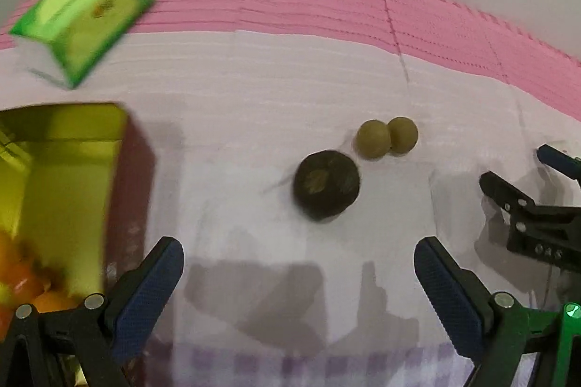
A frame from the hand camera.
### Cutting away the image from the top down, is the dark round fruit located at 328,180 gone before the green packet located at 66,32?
no

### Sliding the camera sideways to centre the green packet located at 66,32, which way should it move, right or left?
left

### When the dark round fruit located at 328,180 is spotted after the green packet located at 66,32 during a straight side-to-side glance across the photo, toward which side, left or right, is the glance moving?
right

